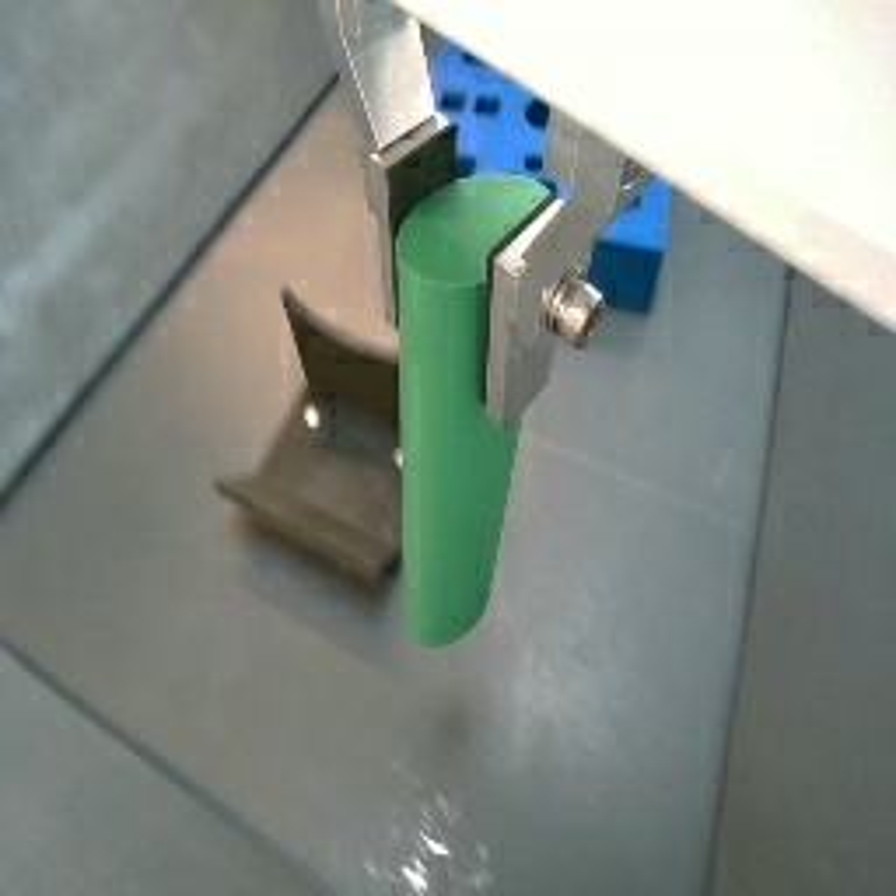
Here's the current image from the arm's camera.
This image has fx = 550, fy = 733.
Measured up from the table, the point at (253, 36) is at 2.2 inches.
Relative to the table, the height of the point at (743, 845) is 0.7 inches.
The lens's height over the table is 12.9 inches.
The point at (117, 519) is 0.0 inches above the table.
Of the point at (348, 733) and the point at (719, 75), the point at (348, 733) is lower.
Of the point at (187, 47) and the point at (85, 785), the point at (85, 785) is lower.
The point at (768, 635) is 0.7 inches above the table.
